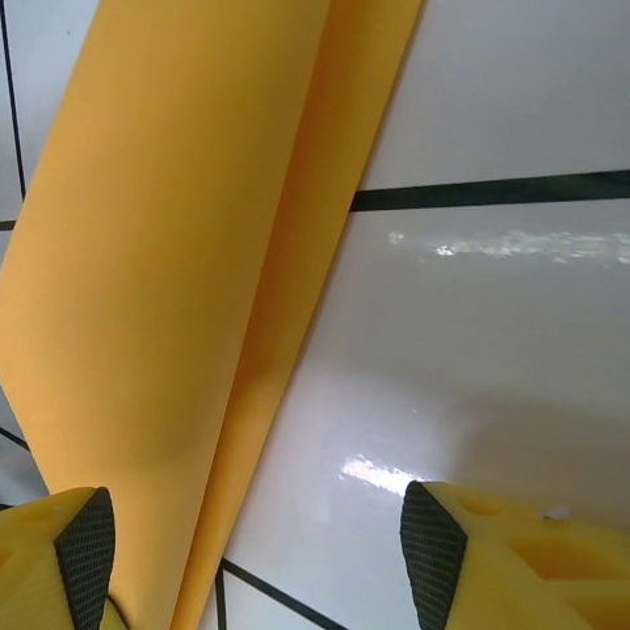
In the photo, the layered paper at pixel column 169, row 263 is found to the left of the gripper.
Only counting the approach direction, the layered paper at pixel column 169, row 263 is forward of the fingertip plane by 4.4 centimeters.
